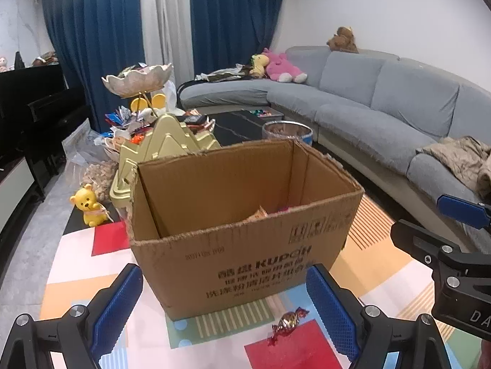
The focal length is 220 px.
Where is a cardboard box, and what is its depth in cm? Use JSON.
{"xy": [245, 227], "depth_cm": 17.6}
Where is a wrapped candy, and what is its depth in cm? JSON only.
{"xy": [289, 324], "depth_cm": 22.5}
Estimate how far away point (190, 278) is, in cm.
19.8
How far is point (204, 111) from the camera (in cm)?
180.4
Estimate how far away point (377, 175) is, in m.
0.898
